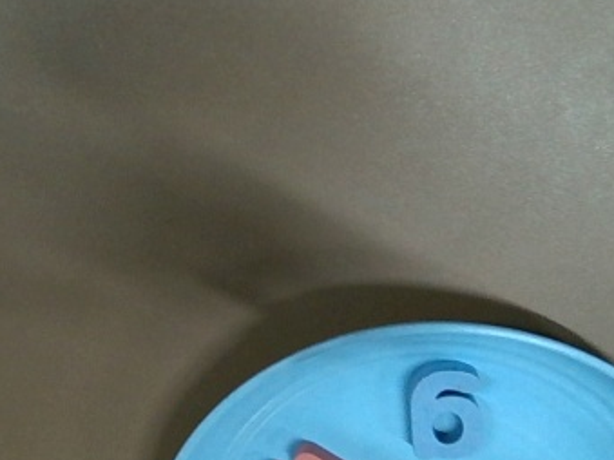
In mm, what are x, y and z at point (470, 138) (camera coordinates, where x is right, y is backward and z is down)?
(50, -221, -28)

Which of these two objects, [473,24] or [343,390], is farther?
[343,390]

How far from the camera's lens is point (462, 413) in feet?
0.768

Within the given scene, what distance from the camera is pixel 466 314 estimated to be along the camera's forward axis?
0.775ft

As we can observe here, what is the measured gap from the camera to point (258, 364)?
0.805 feet

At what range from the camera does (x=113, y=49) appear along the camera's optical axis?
22.0cm

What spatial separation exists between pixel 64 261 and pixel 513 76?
15.9cm

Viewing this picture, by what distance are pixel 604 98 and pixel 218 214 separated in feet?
0.409

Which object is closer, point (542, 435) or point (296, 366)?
point (296, 366)

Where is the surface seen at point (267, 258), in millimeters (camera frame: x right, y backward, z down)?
(-14, -235, 9)

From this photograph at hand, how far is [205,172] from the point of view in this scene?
0.229 metres

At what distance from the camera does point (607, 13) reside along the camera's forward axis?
20.9 cm

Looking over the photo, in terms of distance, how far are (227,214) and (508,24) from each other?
0.105 m

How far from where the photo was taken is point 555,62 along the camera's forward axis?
214 millimetres

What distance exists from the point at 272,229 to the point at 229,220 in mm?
15

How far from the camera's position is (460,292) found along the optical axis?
23.4 cm
